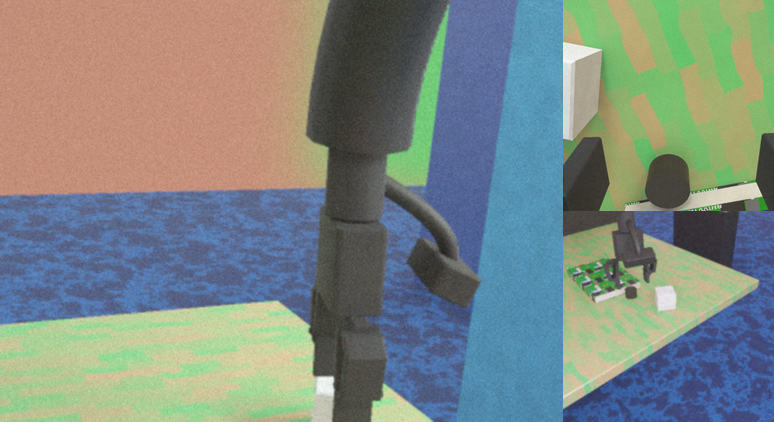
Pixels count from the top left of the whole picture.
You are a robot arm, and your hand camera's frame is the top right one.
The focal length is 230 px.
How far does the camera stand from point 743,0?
14.3 centimetres

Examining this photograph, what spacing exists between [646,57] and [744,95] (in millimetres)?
76

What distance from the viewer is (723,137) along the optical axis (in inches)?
7.05

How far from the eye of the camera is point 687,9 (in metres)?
0.15

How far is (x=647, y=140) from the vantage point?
0.18 metres

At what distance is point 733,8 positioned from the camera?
14.5 cm

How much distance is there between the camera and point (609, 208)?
8.24 inches

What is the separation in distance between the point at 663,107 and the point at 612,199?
100 millimetres

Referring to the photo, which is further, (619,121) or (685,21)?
(619,121)

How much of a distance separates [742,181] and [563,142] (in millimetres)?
152

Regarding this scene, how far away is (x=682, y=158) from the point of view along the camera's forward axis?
0.19 m

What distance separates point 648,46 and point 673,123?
61 mm

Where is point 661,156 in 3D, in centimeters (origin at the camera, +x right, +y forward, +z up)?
(-0.6, 18.5, -4.2)

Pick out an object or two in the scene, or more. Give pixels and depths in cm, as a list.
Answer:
- cylinder (668, 181): 16.7 cm
- cube (565, 87): 12.0 cm

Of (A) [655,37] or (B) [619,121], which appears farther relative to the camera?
(B) [619,121]

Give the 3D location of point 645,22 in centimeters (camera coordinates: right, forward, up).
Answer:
(-1.5, 15.0, 5.5)

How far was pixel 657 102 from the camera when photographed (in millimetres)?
171
